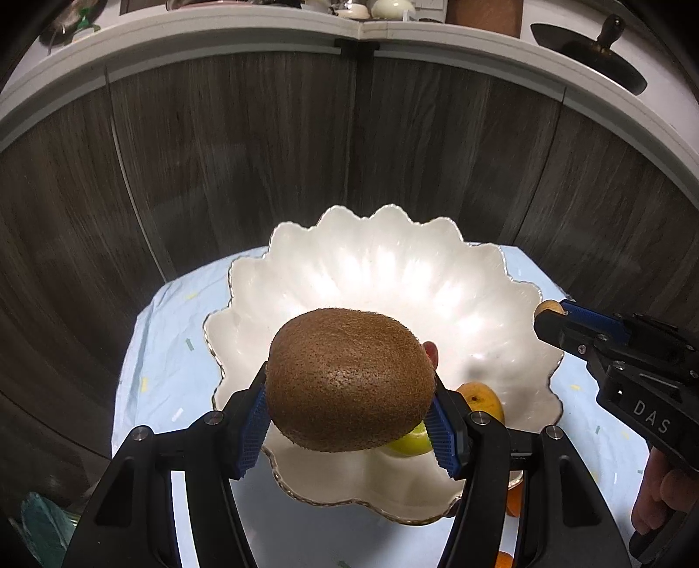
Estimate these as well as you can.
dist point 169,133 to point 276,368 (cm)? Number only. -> 34
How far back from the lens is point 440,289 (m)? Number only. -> 0.28
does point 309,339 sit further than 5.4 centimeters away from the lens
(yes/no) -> Yes
